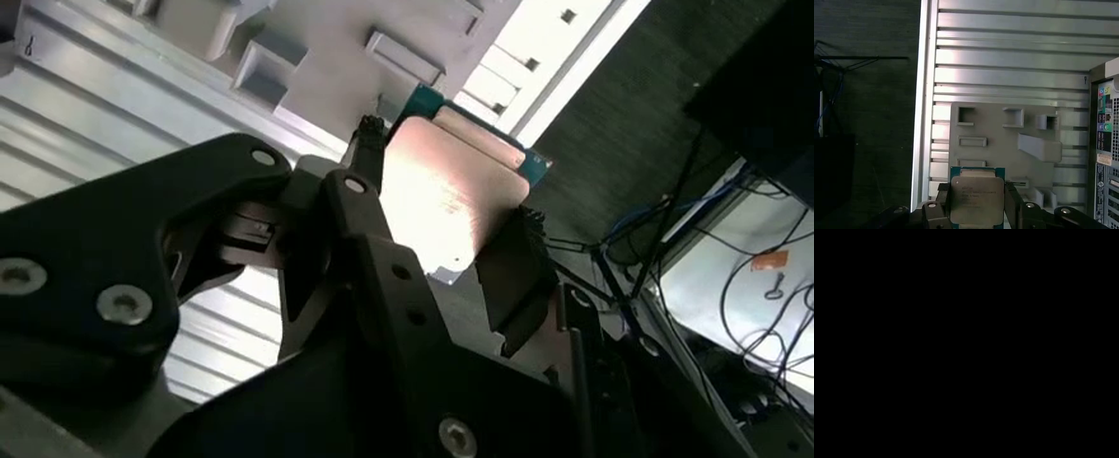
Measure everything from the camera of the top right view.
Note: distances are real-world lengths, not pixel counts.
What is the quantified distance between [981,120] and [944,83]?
112 millimetres

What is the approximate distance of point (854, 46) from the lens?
1.275m

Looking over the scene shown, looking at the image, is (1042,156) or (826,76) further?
(826,76)

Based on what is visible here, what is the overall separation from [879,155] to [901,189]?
0.265 m

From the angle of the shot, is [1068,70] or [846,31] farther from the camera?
[846,31]

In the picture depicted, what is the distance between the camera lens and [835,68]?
3.587 ft

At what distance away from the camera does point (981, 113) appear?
392mm

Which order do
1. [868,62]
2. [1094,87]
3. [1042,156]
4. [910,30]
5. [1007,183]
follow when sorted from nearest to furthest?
[1007,183] → [1042,156] → [1094,87] → [868,62] → [910,30]

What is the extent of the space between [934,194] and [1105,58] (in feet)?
1.515

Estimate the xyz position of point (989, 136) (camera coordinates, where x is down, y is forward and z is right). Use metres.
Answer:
(0.041, 0.390, 0.048)

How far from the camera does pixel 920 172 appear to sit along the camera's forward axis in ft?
1.314

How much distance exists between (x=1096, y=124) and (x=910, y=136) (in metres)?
1.070

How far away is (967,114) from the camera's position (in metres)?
0.392

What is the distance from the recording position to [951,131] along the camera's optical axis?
39.1 cm

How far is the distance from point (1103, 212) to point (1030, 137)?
0.781ft

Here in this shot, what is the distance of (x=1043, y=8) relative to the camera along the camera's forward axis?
0.404 m

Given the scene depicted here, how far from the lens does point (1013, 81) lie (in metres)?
0.400

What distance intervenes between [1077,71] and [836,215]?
1559mm

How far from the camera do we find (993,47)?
403 mm

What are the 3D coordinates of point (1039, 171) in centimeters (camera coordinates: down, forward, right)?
(11.2, 38.8, 15.4)

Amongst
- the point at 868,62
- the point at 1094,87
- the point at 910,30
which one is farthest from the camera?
the point at 910,30

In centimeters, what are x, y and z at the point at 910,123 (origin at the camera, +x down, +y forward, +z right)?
(4.5, 124.5, -36.5)

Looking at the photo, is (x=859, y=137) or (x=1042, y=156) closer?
(x=1042, y=156)
